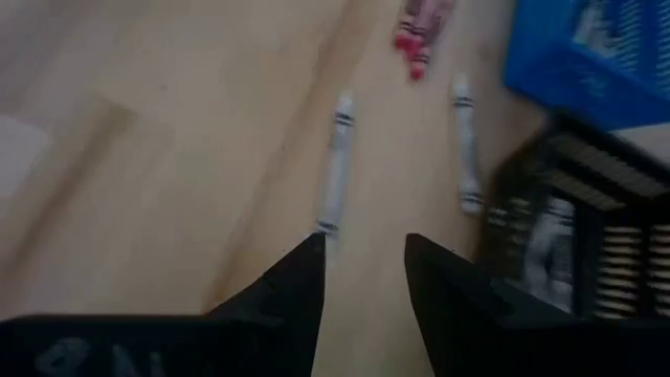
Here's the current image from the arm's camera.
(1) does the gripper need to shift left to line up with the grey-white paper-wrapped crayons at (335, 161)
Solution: yes
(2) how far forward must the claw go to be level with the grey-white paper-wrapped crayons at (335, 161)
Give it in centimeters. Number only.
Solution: 8.7
